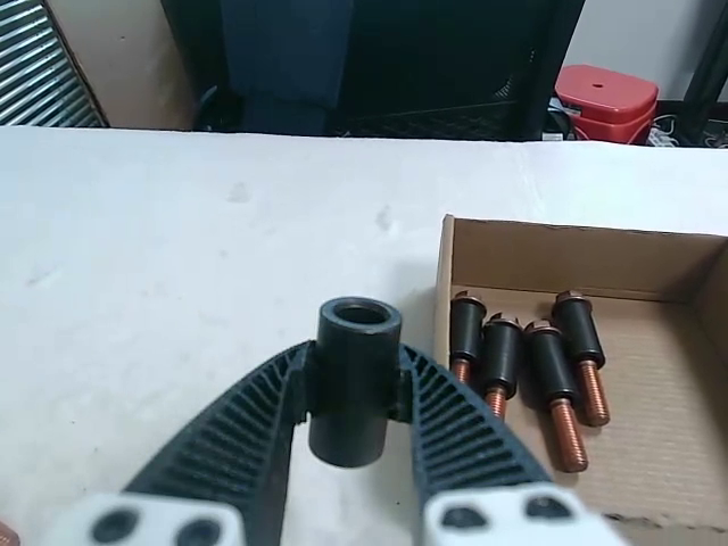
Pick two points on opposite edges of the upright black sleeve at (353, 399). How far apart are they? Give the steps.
Real size ~ 4.4 cm
Opposite edges: (353, 297), (353, 468)
Apparent size = 468 - 297 = 171 px
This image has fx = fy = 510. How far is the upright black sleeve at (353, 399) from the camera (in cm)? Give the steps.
Depth = focal length * real size / apparent size = 510 * 4.4 / 171 = 13.1 cm
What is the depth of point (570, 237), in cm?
27.0
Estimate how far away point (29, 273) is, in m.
0.317
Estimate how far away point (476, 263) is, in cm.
28.9
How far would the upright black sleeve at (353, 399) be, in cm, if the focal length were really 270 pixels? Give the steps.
Depth = focal length * real size / apparent size = 270 * 4.4 / 171 = 6.9 cm
